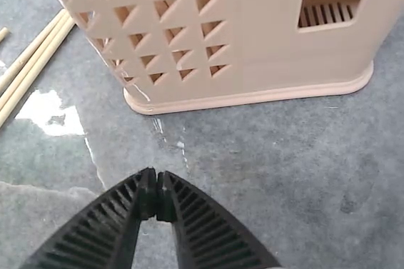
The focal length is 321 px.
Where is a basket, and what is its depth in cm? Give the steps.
Position in the image: (233, 40)
Opposite edges: (85, 34), (386, 34)
Apparent size = 386 - 85 = 301 px
Real size: about 13.0 cm
Distance = focal length * real size / apparent size = 321 * 13.0 / 301 = 13.9 cm
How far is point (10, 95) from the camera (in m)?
0.23
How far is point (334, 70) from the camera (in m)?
0.17
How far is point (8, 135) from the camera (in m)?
0.21
